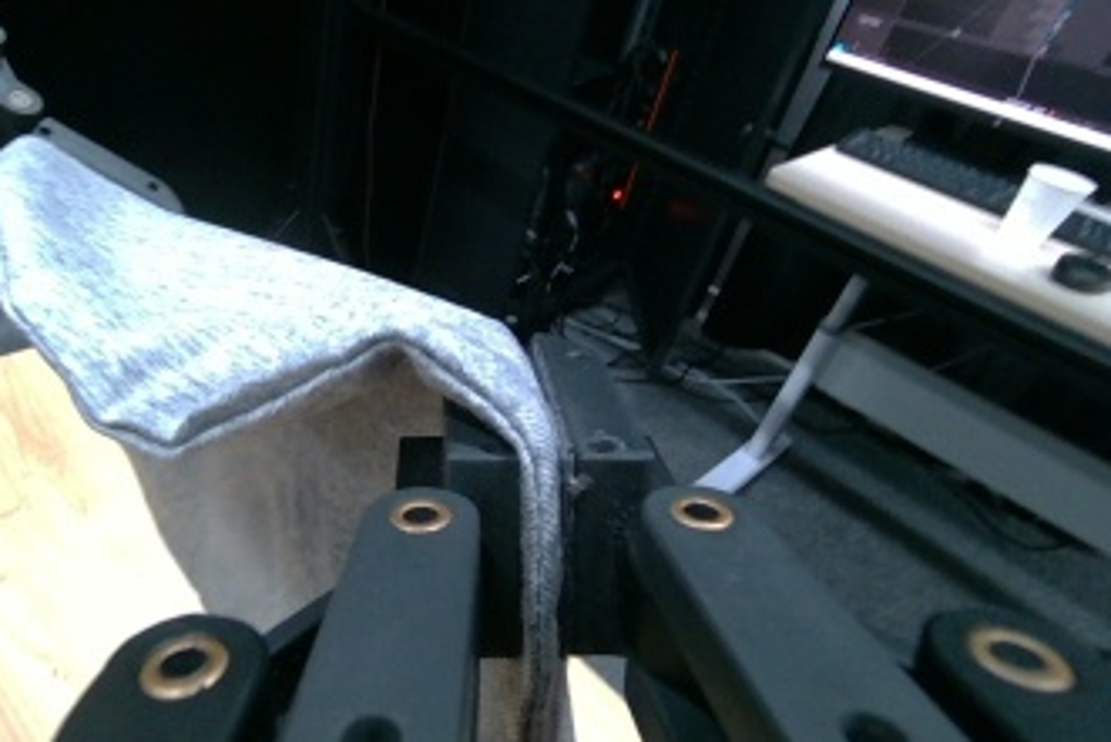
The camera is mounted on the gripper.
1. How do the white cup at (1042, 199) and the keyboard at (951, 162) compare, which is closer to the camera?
the white cup
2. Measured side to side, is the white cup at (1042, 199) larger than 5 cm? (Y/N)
Y
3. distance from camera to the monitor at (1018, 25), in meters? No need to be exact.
1.10 m
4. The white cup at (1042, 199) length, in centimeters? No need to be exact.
12 cm
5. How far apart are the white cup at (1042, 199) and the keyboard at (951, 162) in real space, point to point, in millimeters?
236 mm
